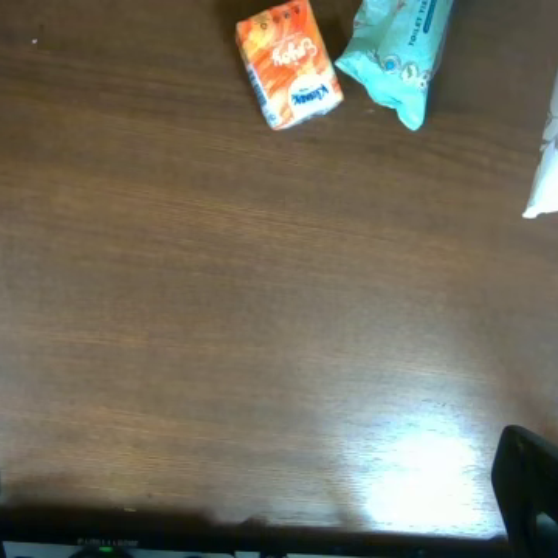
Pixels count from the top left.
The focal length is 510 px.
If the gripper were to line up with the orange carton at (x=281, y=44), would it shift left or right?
right

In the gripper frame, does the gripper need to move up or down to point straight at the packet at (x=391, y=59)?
up

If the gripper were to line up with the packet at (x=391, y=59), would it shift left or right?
right

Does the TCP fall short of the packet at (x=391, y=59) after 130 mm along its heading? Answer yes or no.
yes

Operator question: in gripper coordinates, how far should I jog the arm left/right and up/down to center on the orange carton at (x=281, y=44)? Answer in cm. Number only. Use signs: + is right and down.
[2.2, -6.6]

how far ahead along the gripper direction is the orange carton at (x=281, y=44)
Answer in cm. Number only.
30.5

